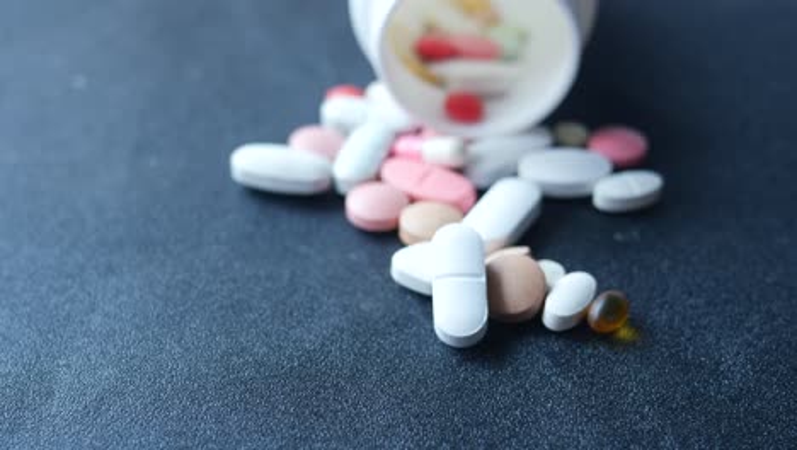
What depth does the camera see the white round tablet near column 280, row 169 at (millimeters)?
213 mm or so.

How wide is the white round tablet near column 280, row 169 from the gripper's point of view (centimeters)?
It measures about 0.8 cm.

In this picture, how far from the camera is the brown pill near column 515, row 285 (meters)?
The depth is 0.192 m.

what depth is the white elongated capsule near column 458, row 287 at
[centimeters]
The white elongated capsule near column 458, row 287 sits about 18.9 cm away.

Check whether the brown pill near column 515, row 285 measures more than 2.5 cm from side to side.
no

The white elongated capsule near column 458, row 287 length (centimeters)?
My estimate is 1.8 cm.

